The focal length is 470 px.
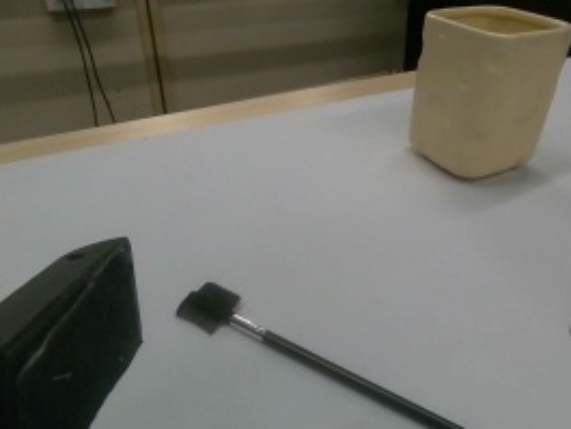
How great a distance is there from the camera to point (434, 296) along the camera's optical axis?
0.820ft

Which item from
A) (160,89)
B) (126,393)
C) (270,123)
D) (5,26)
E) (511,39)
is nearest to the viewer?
(126,393)

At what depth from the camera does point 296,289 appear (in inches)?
10.08

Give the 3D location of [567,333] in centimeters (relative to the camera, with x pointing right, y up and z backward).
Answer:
(14.2, -6.0, -22.6)

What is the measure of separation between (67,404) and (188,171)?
12.09 inches

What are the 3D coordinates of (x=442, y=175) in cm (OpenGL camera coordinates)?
(12.2, 3.0, -35.8)

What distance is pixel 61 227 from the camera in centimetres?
30.6

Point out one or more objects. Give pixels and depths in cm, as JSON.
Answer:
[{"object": "thin brush", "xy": [337, 374], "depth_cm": 20.7}, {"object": "cup", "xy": [488, 89], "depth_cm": 30.5}]

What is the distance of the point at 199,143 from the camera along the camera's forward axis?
0.406m

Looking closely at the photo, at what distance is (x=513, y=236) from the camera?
29.5cm

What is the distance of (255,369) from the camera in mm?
213

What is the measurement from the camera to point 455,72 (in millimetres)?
318

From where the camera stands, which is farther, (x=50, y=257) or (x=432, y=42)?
(x=432, y=42)

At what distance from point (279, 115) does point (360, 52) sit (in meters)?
1.505

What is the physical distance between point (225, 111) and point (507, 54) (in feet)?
1.026

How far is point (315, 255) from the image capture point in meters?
0.281

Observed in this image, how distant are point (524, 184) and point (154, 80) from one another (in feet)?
4.394

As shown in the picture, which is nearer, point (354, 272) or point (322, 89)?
point (354, 272)
